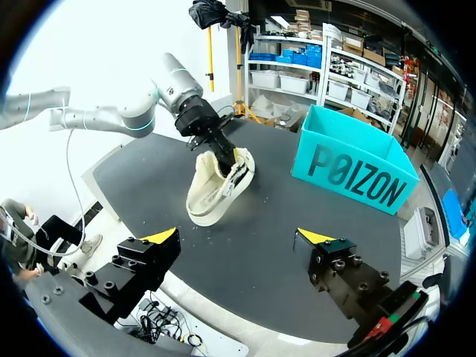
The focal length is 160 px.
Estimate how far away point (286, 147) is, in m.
0.569
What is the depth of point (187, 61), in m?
1.524
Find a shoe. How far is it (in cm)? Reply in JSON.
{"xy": [207, 182], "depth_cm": 38.4}
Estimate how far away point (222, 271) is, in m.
0.260
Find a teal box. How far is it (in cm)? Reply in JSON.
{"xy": [346, 156], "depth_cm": 31.9}
